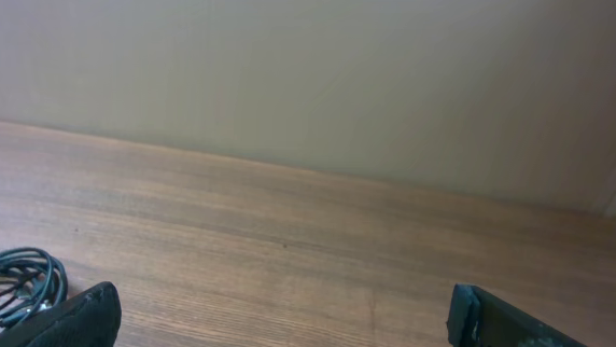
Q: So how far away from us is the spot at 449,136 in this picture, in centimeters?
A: 60.8 centimeters
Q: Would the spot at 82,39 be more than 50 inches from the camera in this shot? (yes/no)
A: no
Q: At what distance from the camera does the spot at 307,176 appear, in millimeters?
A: 607 millimeters
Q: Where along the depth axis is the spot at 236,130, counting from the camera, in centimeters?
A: 63.0 centimeters
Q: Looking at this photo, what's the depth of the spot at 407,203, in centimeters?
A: 57.0 centimeters
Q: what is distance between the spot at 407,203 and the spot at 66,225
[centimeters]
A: 47.7 centimeters
